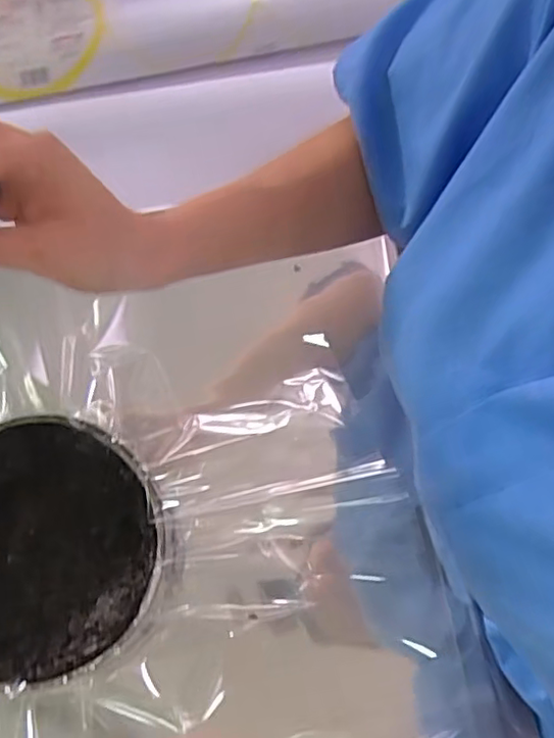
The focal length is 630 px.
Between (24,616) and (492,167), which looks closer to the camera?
(492,167)

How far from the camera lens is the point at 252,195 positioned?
38.9 centimetres

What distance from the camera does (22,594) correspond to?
44.7 cm

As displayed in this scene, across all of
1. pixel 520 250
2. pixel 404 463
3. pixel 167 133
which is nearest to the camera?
pixel 520 250

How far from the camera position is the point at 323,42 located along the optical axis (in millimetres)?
675

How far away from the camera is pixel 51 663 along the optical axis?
405mm

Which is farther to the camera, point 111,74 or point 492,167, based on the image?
point 111,74

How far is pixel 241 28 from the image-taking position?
666 millimetres

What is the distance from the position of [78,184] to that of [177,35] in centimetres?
42.0

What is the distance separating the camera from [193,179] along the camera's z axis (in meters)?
0.66

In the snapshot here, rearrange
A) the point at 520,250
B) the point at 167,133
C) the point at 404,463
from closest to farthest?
the point at 520,250 < the point at 404,463 < the point at 167,133

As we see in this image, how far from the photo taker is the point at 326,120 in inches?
26.19

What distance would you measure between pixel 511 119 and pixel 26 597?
0.43 m

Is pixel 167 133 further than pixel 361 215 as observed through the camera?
Yes

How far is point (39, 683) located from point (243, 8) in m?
0.65

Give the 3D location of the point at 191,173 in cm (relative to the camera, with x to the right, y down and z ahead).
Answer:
(-9.1, -19.8, 65.5)

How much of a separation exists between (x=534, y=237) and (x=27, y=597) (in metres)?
0.41

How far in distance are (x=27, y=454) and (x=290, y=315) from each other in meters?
0.31

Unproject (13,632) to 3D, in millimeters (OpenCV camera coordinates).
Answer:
(-194, 195, 435)

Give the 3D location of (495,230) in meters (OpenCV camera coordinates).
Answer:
(0.100, -0.063, 0.303)

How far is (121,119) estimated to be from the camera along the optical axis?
0.64 m

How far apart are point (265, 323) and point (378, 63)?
11.33 inches

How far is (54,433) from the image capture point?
1.567ft
